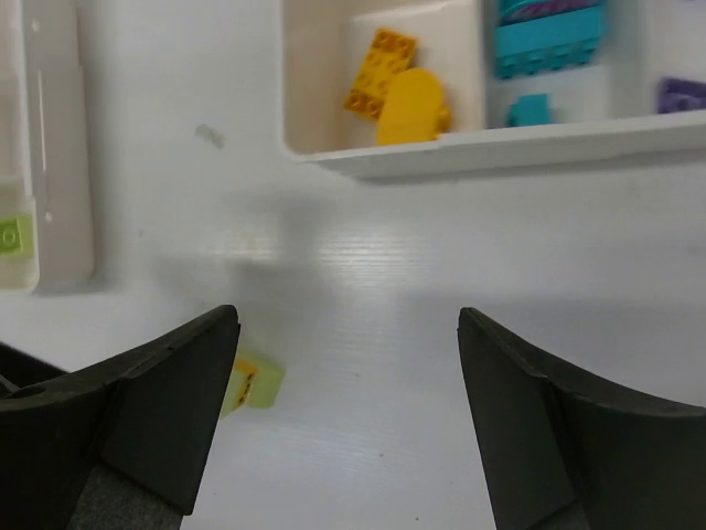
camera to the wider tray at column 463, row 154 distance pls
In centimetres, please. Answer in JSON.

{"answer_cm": 24.9}

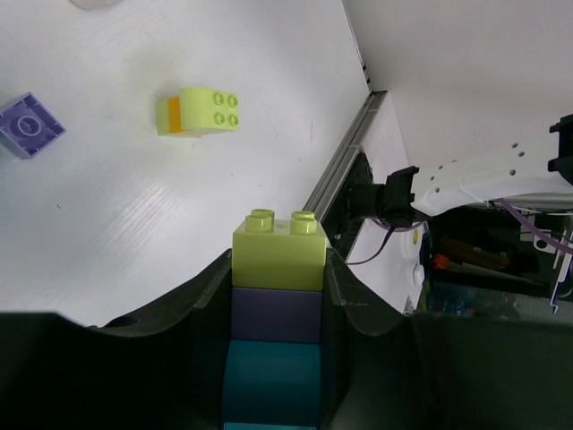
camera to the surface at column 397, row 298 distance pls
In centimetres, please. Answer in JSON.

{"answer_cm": 90.4}

